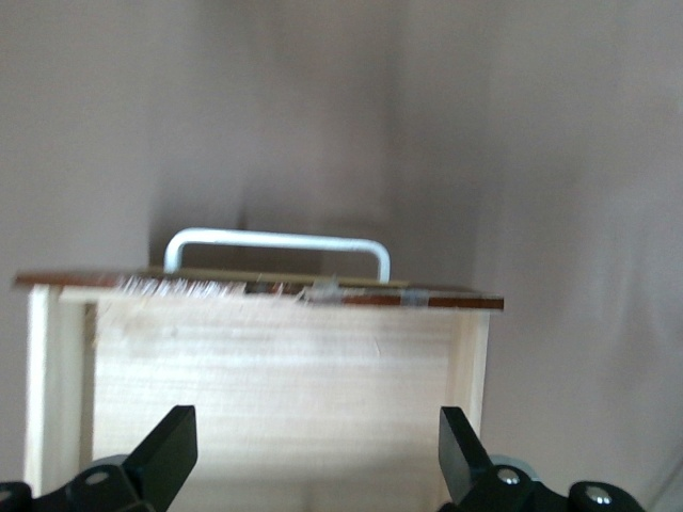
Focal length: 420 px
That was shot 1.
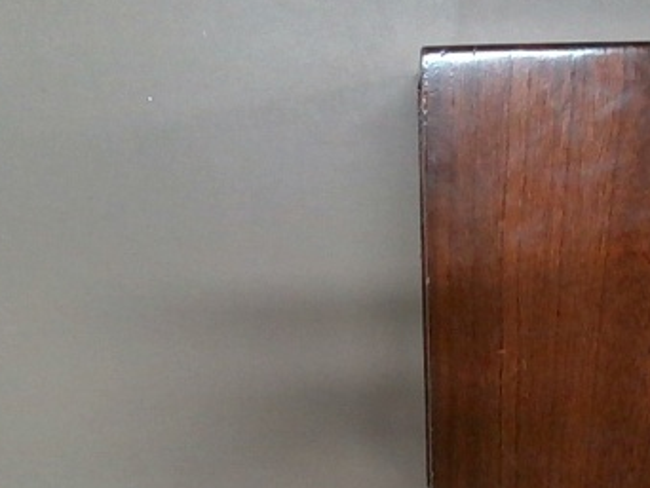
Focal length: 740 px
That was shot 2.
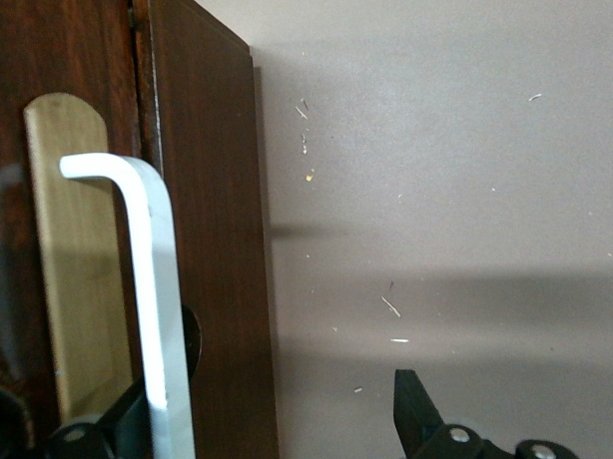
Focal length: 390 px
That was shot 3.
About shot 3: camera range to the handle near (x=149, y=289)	12.0 centimetres
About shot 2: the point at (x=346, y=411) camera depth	60.1 centimetres
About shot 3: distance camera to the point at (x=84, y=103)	13.3 centimetres
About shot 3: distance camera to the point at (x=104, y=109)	14.4 centimetres
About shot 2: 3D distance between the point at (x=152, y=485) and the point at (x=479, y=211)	41.3 centimetres
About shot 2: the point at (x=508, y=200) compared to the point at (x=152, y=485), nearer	The point at (x=508, y=200)
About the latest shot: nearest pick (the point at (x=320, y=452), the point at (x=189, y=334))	The point at (x=189, y=334)
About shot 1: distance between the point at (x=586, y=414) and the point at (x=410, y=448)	29.4 centimetres
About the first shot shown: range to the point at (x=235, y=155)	43.6 centimetres
